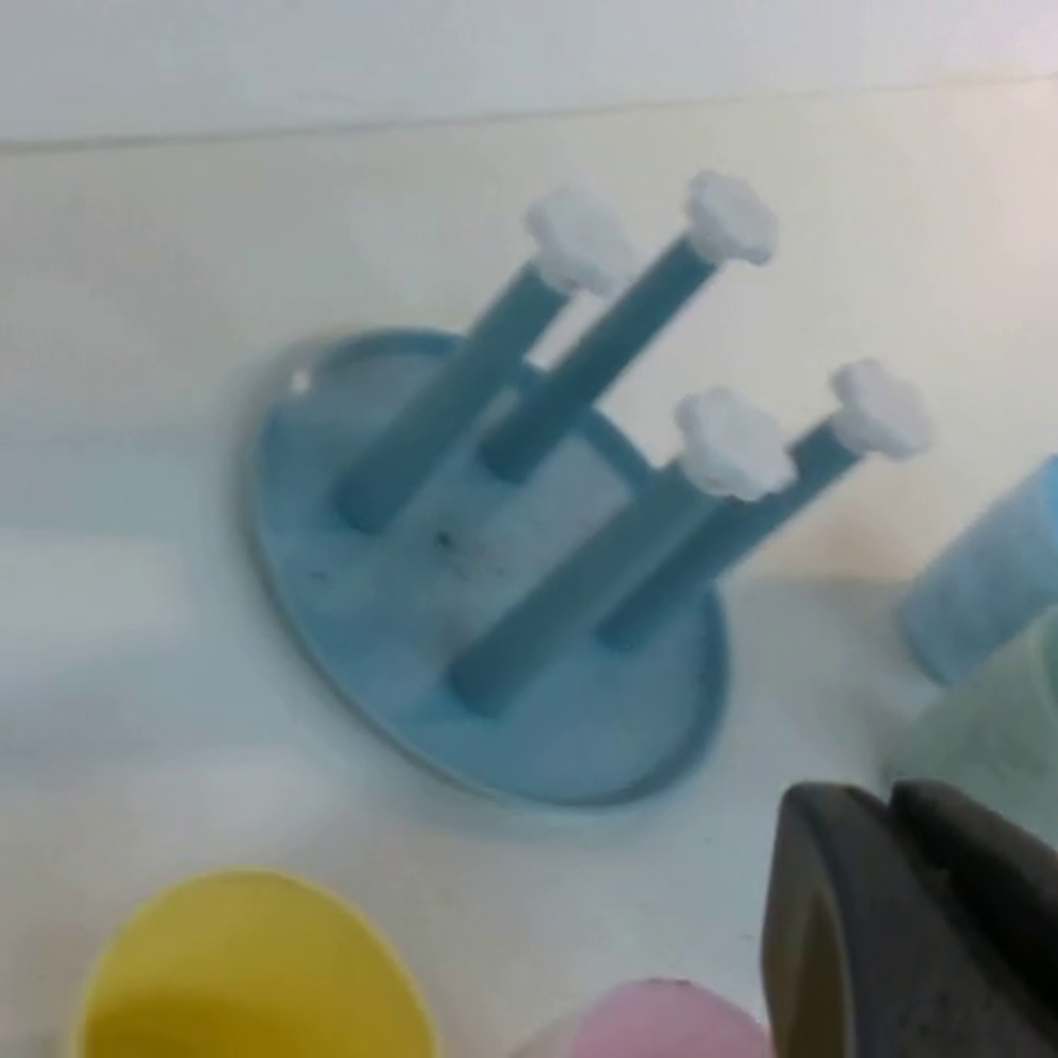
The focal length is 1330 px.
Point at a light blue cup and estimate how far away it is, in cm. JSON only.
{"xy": [1008, 567], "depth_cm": 52.3}
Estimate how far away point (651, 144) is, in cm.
72.5
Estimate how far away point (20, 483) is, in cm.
44.1
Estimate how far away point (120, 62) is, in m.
0.482
